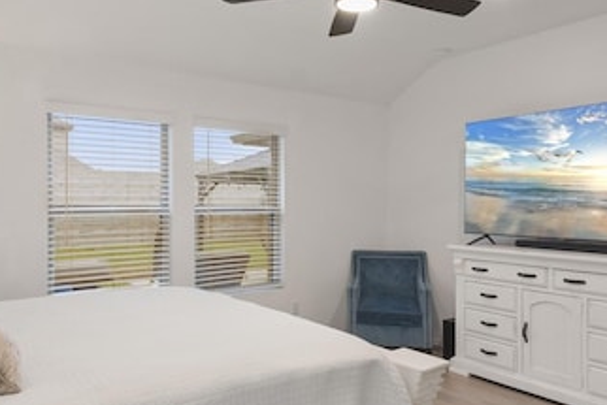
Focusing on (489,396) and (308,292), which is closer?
(489,396)

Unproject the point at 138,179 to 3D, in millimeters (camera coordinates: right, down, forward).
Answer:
(-1305, -180, 4110)

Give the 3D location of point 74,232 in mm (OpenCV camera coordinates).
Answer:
(-1693, 222, 3842)

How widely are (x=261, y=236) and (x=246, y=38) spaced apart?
1.75m

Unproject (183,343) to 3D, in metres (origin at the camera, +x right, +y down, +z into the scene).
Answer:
(-0.48, 0.57, 2.09)

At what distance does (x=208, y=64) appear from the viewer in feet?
13.8

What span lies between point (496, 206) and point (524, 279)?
67cm

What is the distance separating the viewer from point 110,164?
3.97m

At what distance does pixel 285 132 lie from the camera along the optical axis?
15.8ft

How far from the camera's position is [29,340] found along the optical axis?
2.17m

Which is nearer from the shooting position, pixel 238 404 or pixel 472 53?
pixel 238 404

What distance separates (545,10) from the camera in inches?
145

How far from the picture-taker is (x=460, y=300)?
163 inches

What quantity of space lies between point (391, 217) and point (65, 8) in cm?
353

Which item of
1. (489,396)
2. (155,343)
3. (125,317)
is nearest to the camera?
(155,343)

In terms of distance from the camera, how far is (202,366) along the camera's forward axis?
1793 mm

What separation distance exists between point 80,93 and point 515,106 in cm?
340

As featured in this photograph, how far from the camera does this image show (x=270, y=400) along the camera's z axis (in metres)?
1.76

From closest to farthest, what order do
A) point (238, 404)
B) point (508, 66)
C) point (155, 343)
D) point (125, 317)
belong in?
point (238, 404) → point (155, 343) → point (125, 317) → point (508, 66)

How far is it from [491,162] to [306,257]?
1.87 m

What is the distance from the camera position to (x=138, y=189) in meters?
4.11

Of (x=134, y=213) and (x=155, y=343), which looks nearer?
(x=155, y=343)

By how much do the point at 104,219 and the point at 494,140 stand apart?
10.2ft
